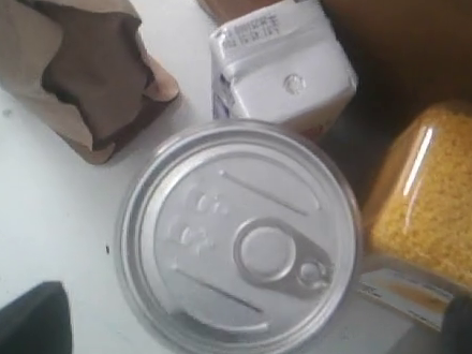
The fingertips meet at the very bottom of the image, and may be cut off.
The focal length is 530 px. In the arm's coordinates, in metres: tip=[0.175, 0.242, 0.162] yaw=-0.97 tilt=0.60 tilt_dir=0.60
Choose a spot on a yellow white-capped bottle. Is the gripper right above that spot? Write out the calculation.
Yellow white-capped bottle: pixel (436, 198)
Going straight down, the gripper lands at: (258, 336)
Gap right in the picture ~ 0.051 m
Gap up in the picture ~ 0.040 m
Picture right, in the arm's axes = (cos(yaw), sin(yaw)) = (cos(-0.97), sin(-0.97)) = (0.565, -0.825)
Picture up, in the arm's axes = (-sin(yaw), cos(yaw)) = (0.825, 0.565)
Move = gap right * picture right + gap up * picture up = 0.051 * (0.565, -0.825) + 0.040 * (0.825, 0.565) = (0.062, -0.019) m
Goal = tip + move = (0.175, 0.242) + (0.062, -0.019) = (0.237, 0.223) m
Length of the move = sqrt(0.062**2 + (-0.019)**2) = 0.065 m
Lined up (within 0.02 m)? 0.065 >= 0.02, so no
